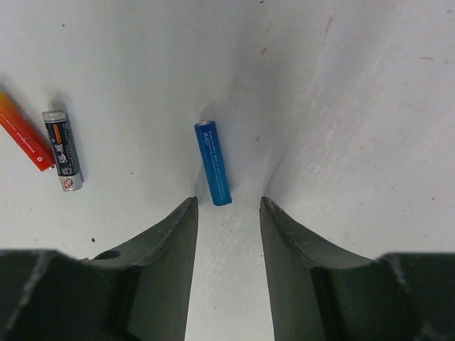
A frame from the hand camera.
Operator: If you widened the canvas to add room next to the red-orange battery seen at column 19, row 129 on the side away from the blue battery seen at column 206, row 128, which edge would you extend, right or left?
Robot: Left
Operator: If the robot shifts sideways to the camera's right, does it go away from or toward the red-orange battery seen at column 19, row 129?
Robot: Away from
